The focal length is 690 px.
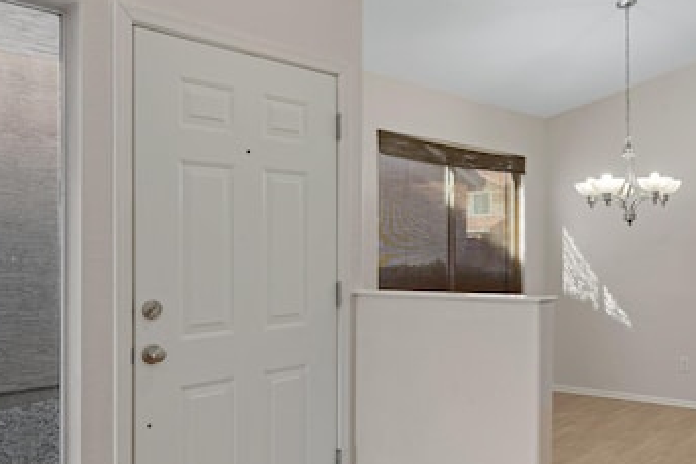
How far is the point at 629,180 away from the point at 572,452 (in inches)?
83.2

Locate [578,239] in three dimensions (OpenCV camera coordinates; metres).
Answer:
(2.14, 0.06, 6.19)

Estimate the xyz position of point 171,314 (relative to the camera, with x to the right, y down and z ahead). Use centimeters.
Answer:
(-61, 30, 256)

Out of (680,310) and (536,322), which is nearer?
(536,322)

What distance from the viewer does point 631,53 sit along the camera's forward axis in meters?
5.14

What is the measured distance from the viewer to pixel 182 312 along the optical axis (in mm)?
2590

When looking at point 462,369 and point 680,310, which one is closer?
point 462,369

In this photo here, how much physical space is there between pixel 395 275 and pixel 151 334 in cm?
276

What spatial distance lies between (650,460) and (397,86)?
10.2 ft

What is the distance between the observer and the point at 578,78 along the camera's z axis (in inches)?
219

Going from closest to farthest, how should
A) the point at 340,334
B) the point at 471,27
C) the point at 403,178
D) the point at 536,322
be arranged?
the point at 536,322 → the point at 340,334 → the point at 471,27 → the point at 403,178

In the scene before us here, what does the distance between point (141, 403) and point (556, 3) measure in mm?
3258

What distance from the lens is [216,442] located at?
2.66m

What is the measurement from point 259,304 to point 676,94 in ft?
14.4

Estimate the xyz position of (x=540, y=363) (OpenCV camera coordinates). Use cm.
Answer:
(72, 49, 250)

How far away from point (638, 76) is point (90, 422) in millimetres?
5037

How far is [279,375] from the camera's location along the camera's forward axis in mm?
2866

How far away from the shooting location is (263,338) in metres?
2.81

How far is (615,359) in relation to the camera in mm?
5821

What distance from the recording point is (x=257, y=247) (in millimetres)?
2812

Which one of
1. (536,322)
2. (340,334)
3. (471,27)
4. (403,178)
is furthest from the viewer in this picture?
(403,178)

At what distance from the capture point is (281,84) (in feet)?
9.58

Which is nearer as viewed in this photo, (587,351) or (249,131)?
(249,131)
